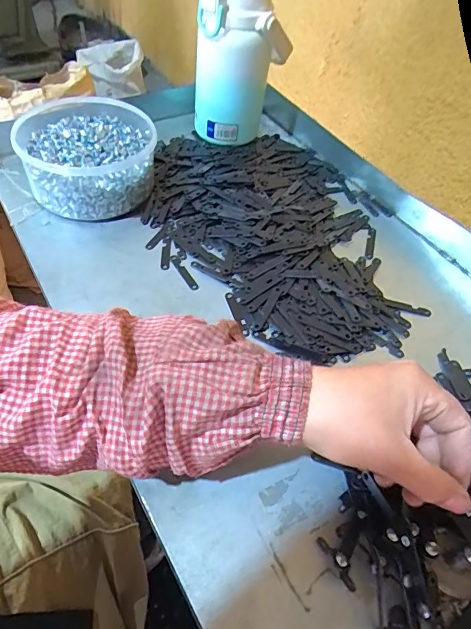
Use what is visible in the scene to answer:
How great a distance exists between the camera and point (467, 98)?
44.82 inches

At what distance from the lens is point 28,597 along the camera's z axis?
0.389 metres

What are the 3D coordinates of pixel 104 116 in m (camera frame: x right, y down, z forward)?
(-0.157, -0.236, 0.499)

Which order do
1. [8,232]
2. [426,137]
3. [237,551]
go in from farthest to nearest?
1. [8,232]
2. [426,137]
3. [237,551]

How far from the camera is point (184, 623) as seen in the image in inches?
28.26

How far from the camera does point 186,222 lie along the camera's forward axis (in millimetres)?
471

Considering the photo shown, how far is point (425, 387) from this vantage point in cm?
25.3

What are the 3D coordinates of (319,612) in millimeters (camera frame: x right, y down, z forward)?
(51, 182, 257)

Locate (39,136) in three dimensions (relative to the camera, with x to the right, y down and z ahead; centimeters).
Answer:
(-21.9, -19.9, 46.3)

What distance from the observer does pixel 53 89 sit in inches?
43.37

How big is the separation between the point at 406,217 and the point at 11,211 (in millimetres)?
450

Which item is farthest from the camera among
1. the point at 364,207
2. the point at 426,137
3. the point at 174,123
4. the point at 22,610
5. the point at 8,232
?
the point at 8,232

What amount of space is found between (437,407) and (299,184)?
353 millimetres

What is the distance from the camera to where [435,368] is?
1.262 ft

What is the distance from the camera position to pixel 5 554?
0.411 meters

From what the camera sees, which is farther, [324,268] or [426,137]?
[426,137]

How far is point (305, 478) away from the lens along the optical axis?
308 mm

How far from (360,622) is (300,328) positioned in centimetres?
21.7

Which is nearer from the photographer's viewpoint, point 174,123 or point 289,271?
point 289,271

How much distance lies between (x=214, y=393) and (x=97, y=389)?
0.075 metres

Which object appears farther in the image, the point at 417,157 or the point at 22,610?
the point at 417,157

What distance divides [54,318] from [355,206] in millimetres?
386

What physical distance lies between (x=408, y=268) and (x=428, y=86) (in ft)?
3.321
